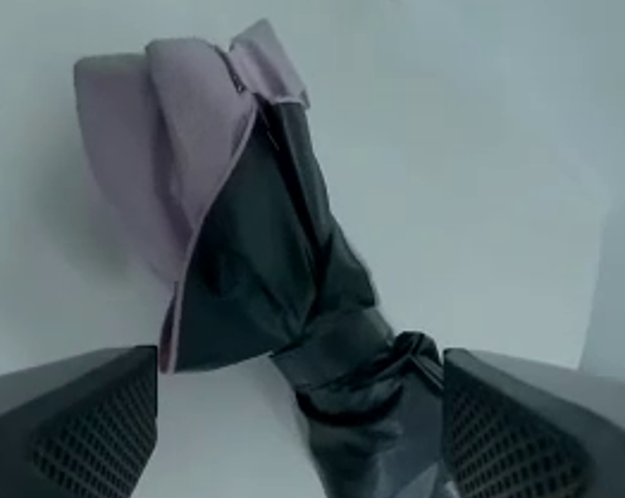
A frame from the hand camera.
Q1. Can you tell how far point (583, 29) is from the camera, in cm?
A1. 32.0 centimeters

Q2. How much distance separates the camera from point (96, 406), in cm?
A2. 6.1 centimeters

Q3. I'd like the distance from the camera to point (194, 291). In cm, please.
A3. 12.1 centimeters

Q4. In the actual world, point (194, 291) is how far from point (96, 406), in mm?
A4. 62 millimeters

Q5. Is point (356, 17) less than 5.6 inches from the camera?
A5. nope

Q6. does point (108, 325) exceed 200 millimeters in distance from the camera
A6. nope

